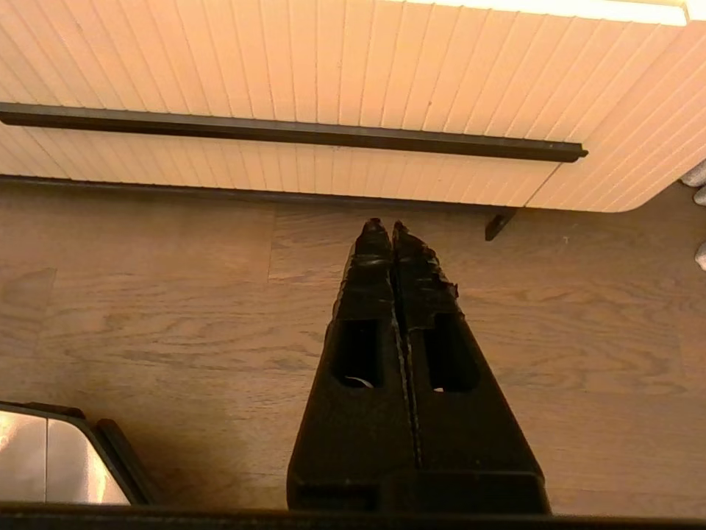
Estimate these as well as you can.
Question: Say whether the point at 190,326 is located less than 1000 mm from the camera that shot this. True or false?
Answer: True

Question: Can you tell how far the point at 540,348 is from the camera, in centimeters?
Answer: 67.7

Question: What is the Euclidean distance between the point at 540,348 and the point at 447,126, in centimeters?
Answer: 37.0

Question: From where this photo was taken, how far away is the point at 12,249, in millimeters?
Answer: 707

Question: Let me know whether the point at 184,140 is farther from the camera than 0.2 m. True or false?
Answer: True

